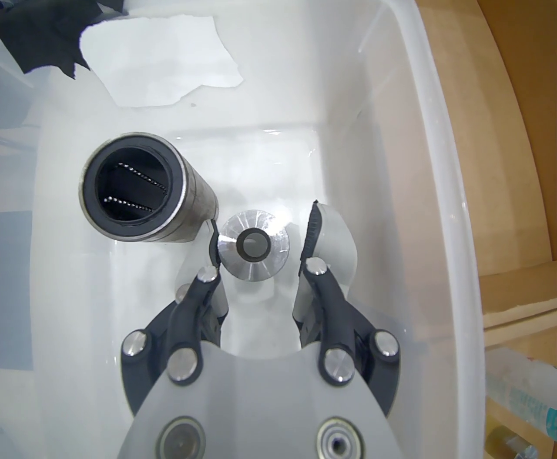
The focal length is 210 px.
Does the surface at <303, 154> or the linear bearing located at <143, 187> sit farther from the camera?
The surface at <303, 154>.
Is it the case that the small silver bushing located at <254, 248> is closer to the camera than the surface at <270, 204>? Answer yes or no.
Yes.
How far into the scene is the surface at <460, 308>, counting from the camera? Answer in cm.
6.4 centimeters.
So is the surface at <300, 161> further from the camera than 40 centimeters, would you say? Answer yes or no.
No.
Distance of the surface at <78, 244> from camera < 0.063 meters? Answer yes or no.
No.
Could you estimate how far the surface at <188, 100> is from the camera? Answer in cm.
13.2 centimeters.
